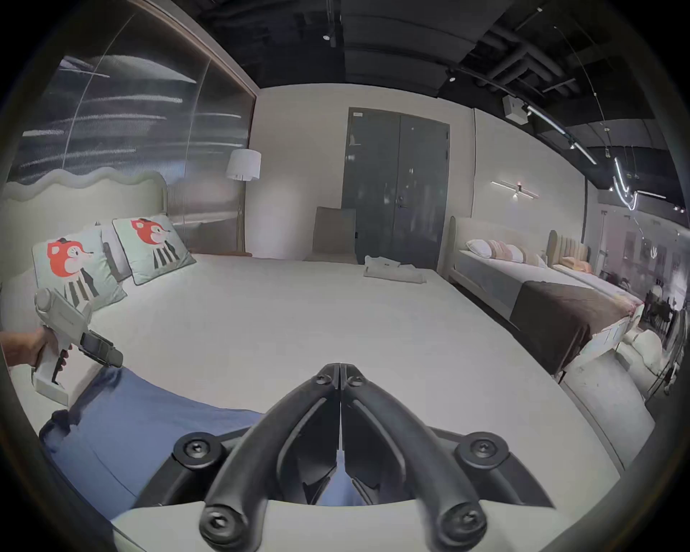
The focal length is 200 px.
Range to pixel [204, 216] (m)? No need to be exact.
=> 1.8
Between pixel [448, 336] and pixel [428, 225], which is nearer the lens?
=> pixel [448, 336]
depth of pixel [479, 248]
Use m. No need to be exact.
=> 2.2
Work out how far pixel [507, 191] is from the camera's viewpoint. Use m. No need to be exact.
=> 2.4
How far does pixel [275, 240] sit from pixel [428, 225] (m)? No need to be exact.
=> 2.1
Give the depth of pixel [445, 183] relative to the camera. Use m. No need to be exact.
=> 2.4
How far into the scene is pixel [275, 240], counting from the camera (m)? No need to be exact.
=> 2.7
